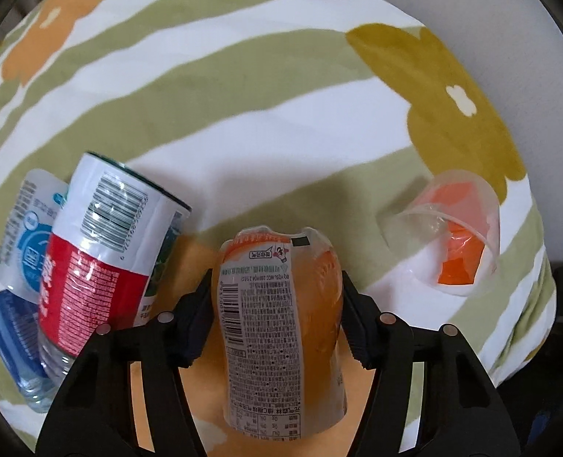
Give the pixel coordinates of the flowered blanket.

(241, 114)

